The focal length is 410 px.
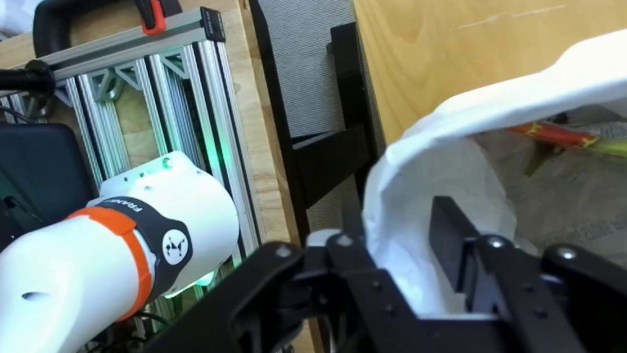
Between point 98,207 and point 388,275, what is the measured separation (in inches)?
15.71

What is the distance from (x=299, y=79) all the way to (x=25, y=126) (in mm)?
798

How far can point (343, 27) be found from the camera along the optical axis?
1.098m

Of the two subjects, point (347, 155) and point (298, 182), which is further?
point (347, 155)

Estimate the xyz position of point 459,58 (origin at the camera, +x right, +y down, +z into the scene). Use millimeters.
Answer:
(145, -117, 410)

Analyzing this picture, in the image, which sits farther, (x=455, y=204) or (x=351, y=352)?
(x=455, y=204)

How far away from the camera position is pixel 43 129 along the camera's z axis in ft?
1.882

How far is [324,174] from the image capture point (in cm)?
75.0

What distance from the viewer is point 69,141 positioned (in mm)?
604

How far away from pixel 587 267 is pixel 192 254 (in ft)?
1.372

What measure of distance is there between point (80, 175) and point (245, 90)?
285 millimetres

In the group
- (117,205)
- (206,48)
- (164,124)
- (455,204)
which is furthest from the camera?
(164,124)

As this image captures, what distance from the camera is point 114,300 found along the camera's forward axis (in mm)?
380

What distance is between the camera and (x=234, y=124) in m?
0.536

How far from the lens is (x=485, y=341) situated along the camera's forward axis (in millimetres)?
87

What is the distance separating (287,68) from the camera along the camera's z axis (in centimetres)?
124.7

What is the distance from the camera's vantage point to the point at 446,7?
1.326 ft

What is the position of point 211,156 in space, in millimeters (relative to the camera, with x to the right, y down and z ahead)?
(-133, -26, 539)

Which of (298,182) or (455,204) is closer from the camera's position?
(455,204)

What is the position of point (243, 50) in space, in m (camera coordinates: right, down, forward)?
(-0.089, -0.159, 0.527)

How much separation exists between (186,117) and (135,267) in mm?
222

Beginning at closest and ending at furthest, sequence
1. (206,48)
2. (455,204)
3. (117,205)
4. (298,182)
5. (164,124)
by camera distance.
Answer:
1. (455,204)
2. (117,205)
3. (206,48)
4. (164,124)
5. (298,182)

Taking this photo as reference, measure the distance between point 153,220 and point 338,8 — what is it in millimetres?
923
